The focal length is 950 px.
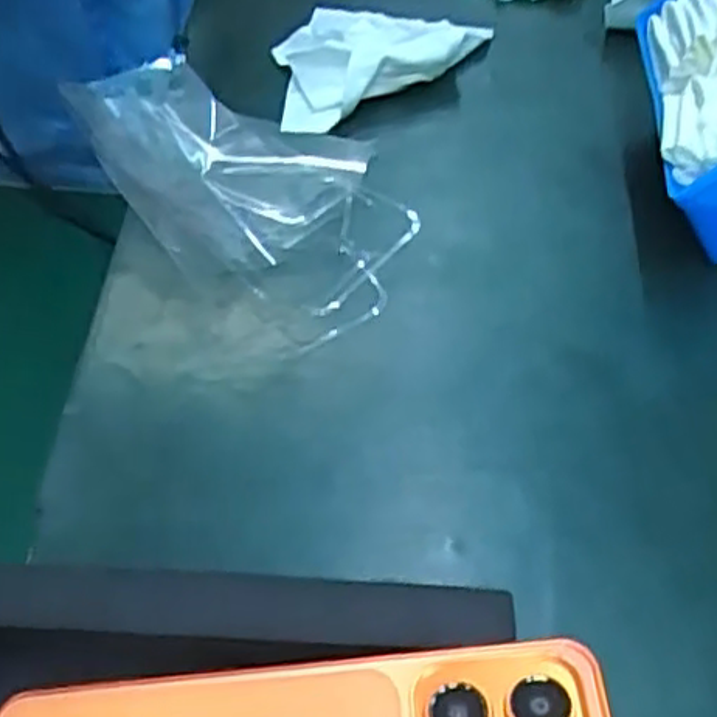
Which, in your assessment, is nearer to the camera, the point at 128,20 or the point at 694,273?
the point at 694,273

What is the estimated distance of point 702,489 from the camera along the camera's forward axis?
1.086 feet

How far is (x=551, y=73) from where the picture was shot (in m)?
0.471

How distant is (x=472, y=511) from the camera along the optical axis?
32.2cm

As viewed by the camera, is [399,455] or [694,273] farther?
[694,273]

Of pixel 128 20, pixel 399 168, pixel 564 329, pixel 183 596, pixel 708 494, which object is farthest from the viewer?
pixel 128 20

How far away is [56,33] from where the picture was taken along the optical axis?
68.5 cm

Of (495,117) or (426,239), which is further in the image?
(495,117)

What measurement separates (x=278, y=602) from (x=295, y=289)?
0.150 metres

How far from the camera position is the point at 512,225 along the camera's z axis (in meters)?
0.400

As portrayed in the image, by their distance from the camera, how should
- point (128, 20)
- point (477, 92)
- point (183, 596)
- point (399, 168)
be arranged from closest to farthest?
1. point (183, 596)
2. point (399, 168)
3. point (477, 92)
4. point (128, 20)

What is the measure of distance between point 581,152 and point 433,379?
5.60 inches

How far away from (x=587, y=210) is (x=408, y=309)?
92mm

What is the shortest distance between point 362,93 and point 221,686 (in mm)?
284

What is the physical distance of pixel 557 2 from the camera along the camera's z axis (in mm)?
500

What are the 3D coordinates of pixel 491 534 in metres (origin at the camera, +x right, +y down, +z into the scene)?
(0.044, 0.058, 0.314)

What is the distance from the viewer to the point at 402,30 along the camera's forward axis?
44.6 cm

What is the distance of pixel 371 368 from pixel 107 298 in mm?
108

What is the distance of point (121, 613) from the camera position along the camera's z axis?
263 millimetres

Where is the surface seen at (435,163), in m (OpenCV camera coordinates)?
(0.033, -0.085, 0.421)

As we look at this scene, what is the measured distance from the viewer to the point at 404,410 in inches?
13.84

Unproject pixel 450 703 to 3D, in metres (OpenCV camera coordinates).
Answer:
(0.023, 0.088, 0.239)

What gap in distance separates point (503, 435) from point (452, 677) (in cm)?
12.0
